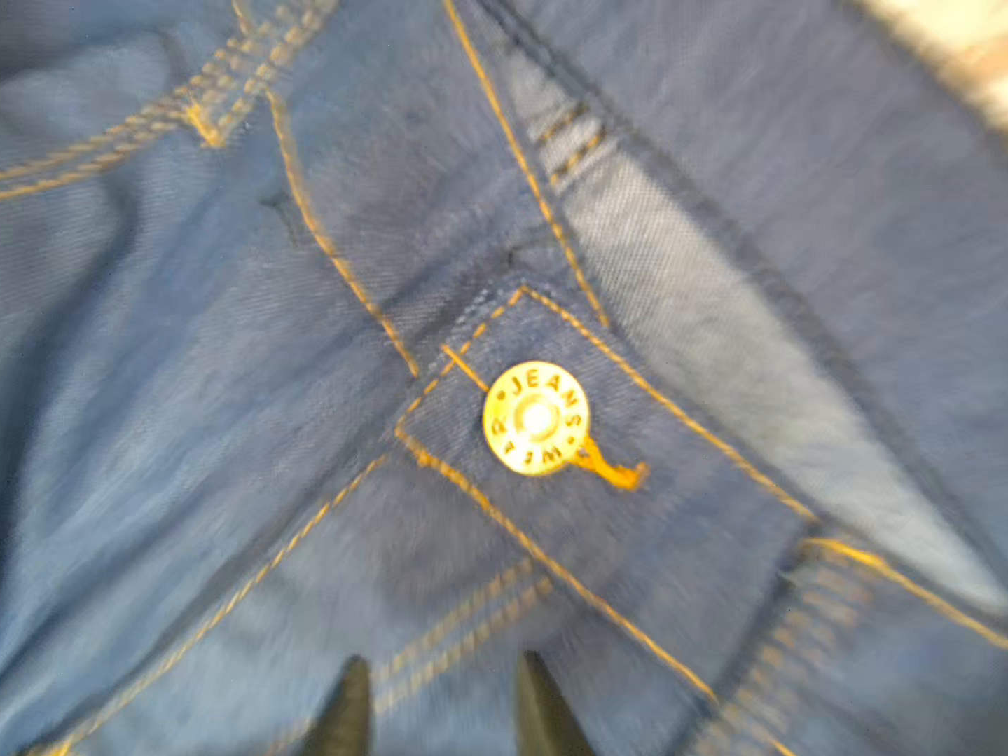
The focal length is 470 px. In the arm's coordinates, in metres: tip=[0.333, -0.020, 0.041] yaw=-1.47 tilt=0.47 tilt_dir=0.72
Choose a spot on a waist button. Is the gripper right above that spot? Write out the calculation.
Waist button: at (536, 417)
Spot straight below the gripper: (460, 623)
Gap right in the picture ≈ 0.018 m
Gap up in the picture ≈ 0.048 m
Picture right, in the arm's axes = (cos(yaw), sin(yaw)) = (cos(-1.47), sin(-1.47)) = (0.101, -0.995)
Picture up, in the arm's axes = (-sin(yaw), cos(yaw)) = (0.995, 0.101)
Move = gap right · picture right + gap up · picture up = 0.018 · (0.101, -0.995) + 0.048 · (0.995, 0.101) = (0.050, -0.013) m
Target = tip + move = (0.333, -0.020) + (0.050, -0.013) = (0.383, -0.033) m
Length of the move = √(0.050² + (-0.013)²) = 0.052 m
Lined up (within 0.02 m)? 0.052 ≥ 0.02, so no
